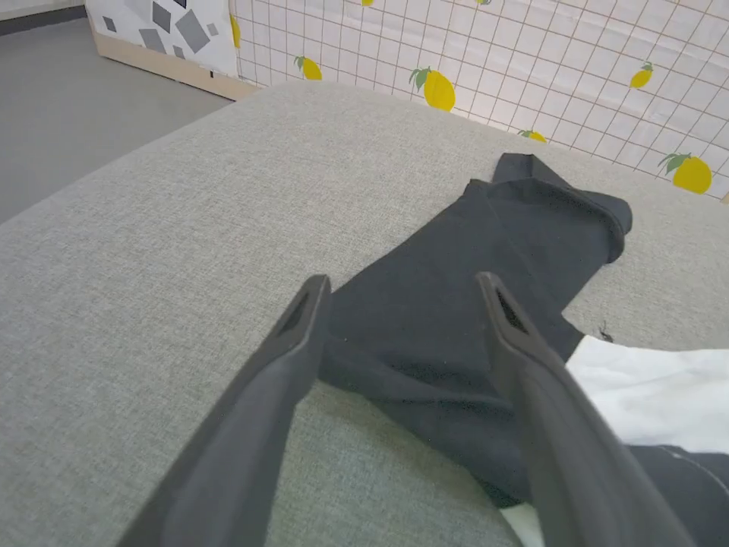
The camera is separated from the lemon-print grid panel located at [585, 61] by 68cm.
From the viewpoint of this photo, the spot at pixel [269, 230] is 22cm away.
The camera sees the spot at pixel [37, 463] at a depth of 14cm.
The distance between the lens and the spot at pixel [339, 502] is 13cm.
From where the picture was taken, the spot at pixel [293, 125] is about 32cm away.
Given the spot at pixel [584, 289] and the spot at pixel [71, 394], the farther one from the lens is the spot at pixel [584, 289].
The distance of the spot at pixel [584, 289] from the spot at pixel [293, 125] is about 26cm.
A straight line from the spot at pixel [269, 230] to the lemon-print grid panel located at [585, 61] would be 78cm long.
